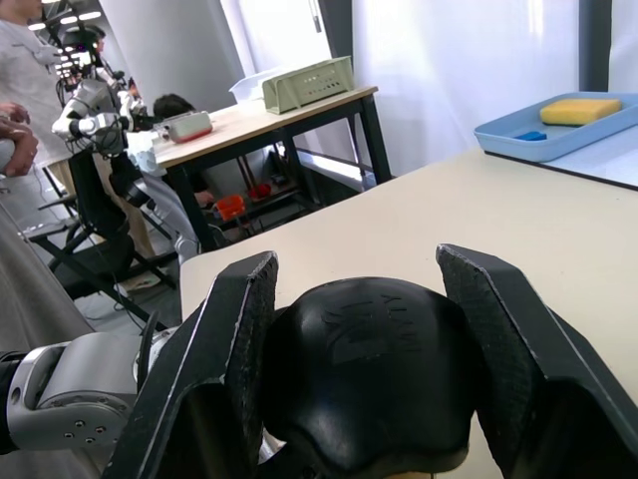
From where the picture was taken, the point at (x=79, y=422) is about 231 millimetres away.
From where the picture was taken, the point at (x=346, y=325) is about 74 millimetres away.
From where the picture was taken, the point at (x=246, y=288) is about 74 millimetres away.
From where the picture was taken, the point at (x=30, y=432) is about 230 millimetres away.
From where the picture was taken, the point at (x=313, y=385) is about 67 millimetres away.
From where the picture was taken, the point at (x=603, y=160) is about 520 millimetres away.
